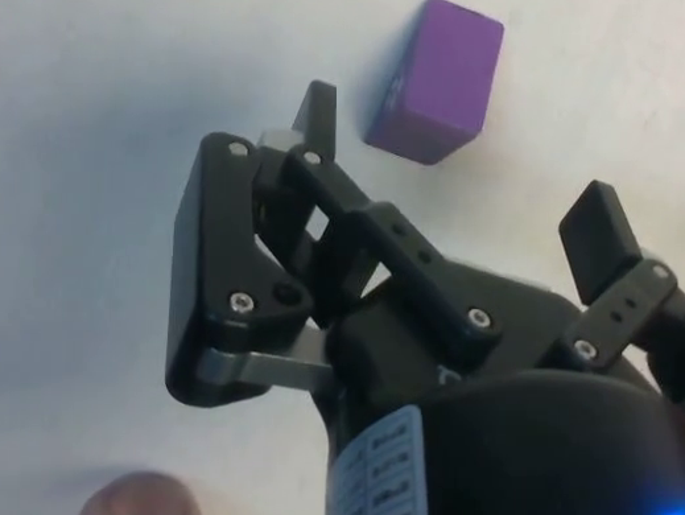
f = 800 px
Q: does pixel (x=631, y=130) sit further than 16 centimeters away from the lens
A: Yep
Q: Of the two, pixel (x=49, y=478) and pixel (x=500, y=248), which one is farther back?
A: Ranking pixel (x=49, y=478) and pixel (x=500, y=248) by depth, the farther comes out as pixel (x=49, y=478).
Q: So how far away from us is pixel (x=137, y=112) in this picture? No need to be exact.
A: Seen from the camera, pixel (x=137, y=112) lies at a depth of 29 centimeters.
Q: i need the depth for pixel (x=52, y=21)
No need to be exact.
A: Measured from the camera, pixel (x=52, y=21) is 28 centimeters away.
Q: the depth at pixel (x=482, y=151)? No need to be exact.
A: Pixel (x=482, y=151) sits 31 centimeters from the camera.
